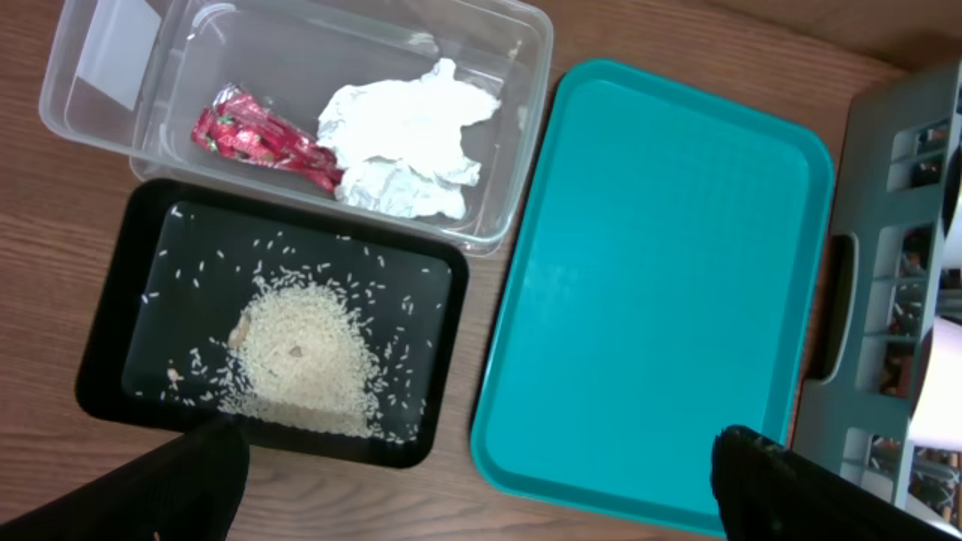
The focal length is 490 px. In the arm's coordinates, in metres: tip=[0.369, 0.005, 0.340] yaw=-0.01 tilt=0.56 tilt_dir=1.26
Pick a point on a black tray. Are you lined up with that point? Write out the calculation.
Black tray: pixel (145, 332)
Spot straight below the gripper: (410, 340)
Offset right in the picture ≈ -0.218 m
Offset up in the picture ≈ 0.006 m
Picture right, in the arm's axes = (cos(yaw), sin(yaw)) = (cos(-0.01), sin(-0.01)) = (1.000, -0.010)
Picture up, in the arm's axes = (-sin(yaw), cos(yaw)) = (0.010, 1.000)
Move = offset right × picture right + offset up × picture up = -0.218 × (1.000, -0.010) + 0.006 × (0.010, 1.000) = (-0.218, 0.008) m
New position = tip + move = (0.369, 0.005) + (-0.218, 0.008) = (0.151, 0.013) m
Distance to move = √((-0.218)² + 0.008²) = 0.218 m
Lined up (within 0.02 m)? 0.218 ≥ 0.02, so no
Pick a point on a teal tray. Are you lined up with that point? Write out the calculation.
Teal tray: pixel (647, 346)
Spot straight below the gripper: (410, 340)
Offset right in the picture ≈ 0.225 m
Offset up in the picture ≈ -0.007 m
Picture right, in the arm's axes = (cos(yaw), sin(yaw)) = (cos(-0.01), sin(-0.01)) = (1.000, -0.010)
Picture up, in the arm's axes = (-sin(yaw), cos(yaw)) = (0.010, 1.000)
Move = offset right × picture right + offset up × picture up = 0.225 × (1.000, -0.010) + (-0.007) × (0.010, 1.000) = (0.225, -0.009) m
New position = tip + move = (0.369, 0.005) + (0.225, -0.009) = (0.594, -0.004) m
Distance to move = √(0.225² + (-0.009)²) = 0.225 m
Lined up (within 0.02 m)? 0.225 ≥ 0.02, so no
